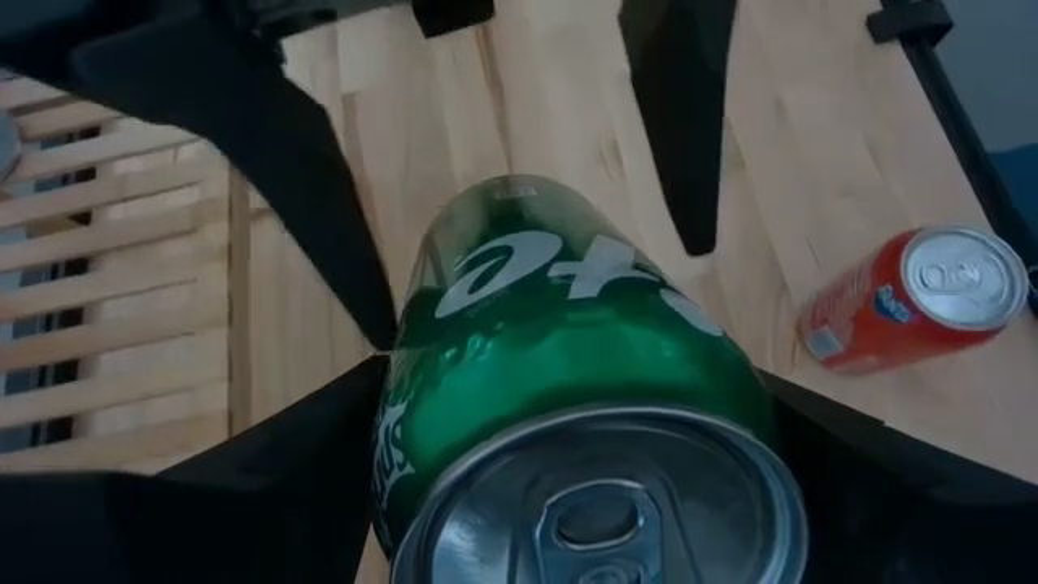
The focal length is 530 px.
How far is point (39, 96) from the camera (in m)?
0.30
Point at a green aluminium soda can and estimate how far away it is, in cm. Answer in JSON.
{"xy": [578, 468], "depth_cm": 6.2}
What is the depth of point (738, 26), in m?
0.45
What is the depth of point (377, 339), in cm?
11.8
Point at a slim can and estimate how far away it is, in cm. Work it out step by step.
Position in the image: (931, 294)
Edge pixels: (896, 237), (927, 357)
Apparent size = sqrt((927 - 896)**2 + (357 - 237)**2) = 124 px
Physical size ~ 6.4 cm
Depth = focal length * physical size / apparent size = 530 * 6.4 / 124 = 27.4 cm
